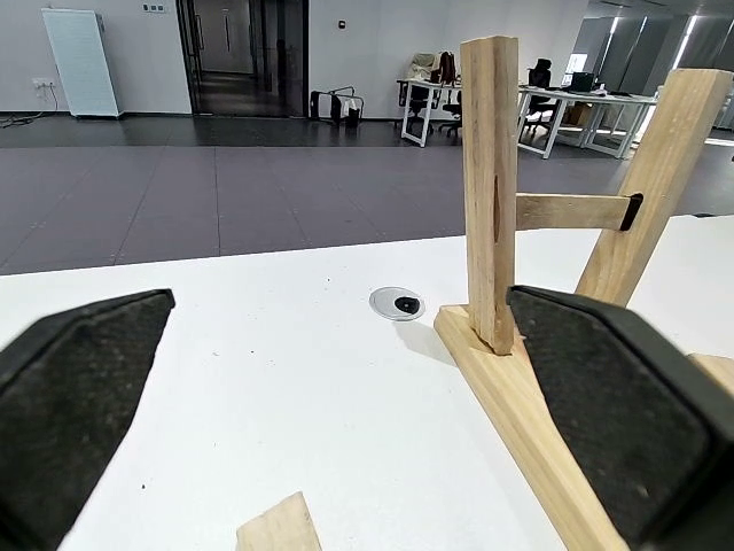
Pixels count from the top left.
Operator: Report the depth value at the spot at pixel column 135, row 271. Round it.
Robot: I'd say 39cm.
Operator: Estimate the distance between the camera and the spot at pixel column 593, row 266. Round it.
Robot: That's 31cm.
Operator: For this image, is the camera closer to the spot at pixel column 598, row 449 or not, when compared with the spot at pixel column 319, row 452?
Robot: Yes
Operator: Where along the depth axis is the spot at pixel column 56, row 278, counting from the camera? Round it.
Robot: Close to 37cm.
Operator: At what distance from the camera does the spot at pixel column 459, row 468 appear? Round it.
Robot: Looks like 23cm.
Operator: What distance is the spot at pixel column 306, row 335 from the camera at? Round it.
Robot: Roughly 33cm.
Operator: Estimate the true distance between the spot at pixel column 306, row 335 and the spot at pixel column 459, row 468. Round it.
Robot: Looks like 17cm.
